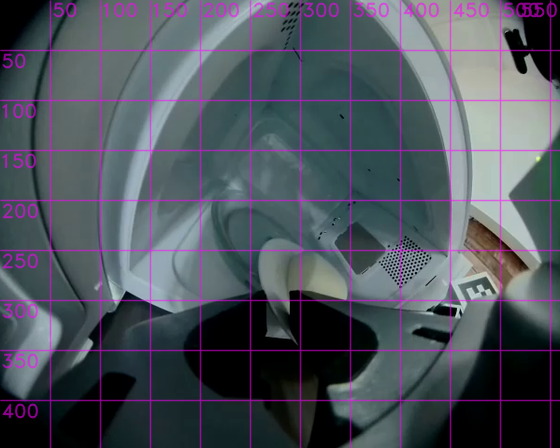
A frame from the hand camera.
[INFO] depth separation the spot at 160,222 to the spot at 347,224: 21.7 centimeters.
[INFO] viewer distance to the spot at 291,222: 35.7 centimeters.
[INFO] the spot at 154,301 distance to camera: 7.3 centimeters.
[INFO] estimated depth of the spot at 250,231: 20.4 centimeters.
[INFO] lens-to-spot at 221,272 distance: 12.0 centimeters.
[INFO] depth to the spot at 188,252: 10.8 centimeters.
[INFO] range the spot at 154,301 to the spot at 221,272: 6.0 centimeters.
